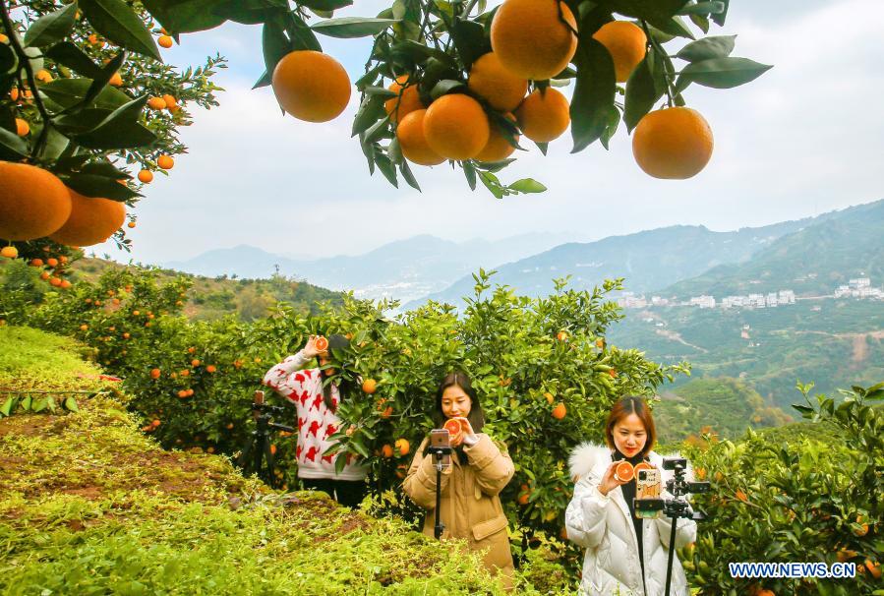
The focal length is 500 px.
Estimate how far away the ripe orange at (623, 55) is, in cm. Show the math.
Endpoints: (602, 25), (629, 77)
Physical size ≈ 5.1 cm
Apparent size = √((629 − 602)² + (77 − 25)²) = 59 px
Distance from the camera = focal length × physical size / apparent size = 500 × 5.1 / 59 = 43.2 cm
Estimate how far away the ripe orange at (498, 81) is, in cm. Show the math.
Endpoints: (473, 64), (521, 102)
Physical size ≈ 5.9 cm
Apparent size = √((521 − 473)² + (102 − 64)²) = 61 px
Distance from the camera = focal length × physical size / apparent size = 500 × 5.9 / 61 = 48.4 cm
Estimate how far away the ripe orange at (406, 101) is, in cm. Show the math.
Endpoints: (384, 108), (418, 88)
Physical size ≈ 4.5 cm
Apparent size = √((418 − 384)² + (108 − 88)²) = 39 px
Distance from the camera = focal length × physical size / apparent size = 500 × 4.5 / 39 = 57.7 cm
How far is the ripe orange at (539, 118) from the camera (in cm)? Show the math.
Endpoints: (546, 86), (546, 143)
Physical size ≈ 5.7 cm
Apparent size = 143 − 86 = 57 px
Distance from the camera = focal length × physical size / apparent size = 500 × 5.7 / 57 = 50.0 cm
